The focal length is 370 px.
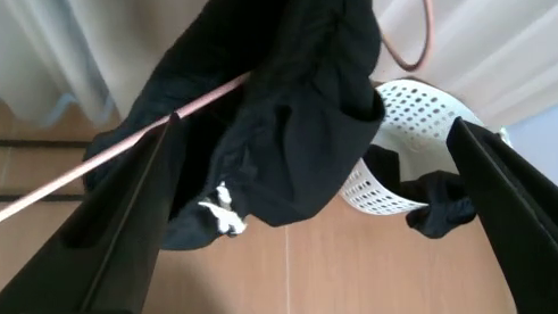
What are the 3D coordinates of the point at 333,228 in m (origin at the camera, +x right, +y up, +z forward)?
(0.187, -0.241, 1.253)

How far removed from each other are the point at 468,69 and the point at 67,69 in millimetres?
1055

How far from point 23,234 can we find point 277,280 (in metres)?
0.75

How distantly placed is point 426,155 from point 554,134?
0.43 meters

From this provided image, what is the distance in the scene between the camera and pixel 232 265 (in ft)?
3.73

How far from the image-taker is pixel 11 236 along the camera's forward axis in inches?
41.50

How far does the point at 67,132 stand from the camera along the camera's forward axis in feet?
3.90

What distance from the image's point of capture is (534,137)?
1.30 m

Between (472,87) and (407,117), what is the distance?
0.804 feet

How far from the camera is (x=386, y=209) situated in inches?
42.63

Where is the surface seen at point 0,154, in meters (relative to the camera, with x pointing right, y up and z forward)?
(-0.841, 0.009, 1.122)

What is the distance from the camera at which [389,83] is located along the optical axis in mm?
1082

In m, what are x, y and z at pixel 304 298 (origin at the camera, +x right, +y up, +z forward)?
(0.079, -0.439, 1.148)

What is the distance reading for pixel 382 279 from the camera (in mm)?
1227

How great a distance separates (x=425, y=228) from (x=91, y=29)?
38.92 inches

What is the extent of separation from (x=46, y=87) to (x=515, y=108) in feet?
4.94

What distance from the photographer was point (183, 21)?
0.81 metres

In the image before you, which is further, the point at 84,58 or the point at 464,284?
the point at 464,284

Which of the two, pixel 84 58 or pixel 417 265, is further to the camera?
pixel 417 265

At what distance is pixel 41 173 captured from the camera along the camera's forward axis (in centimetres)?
112.7
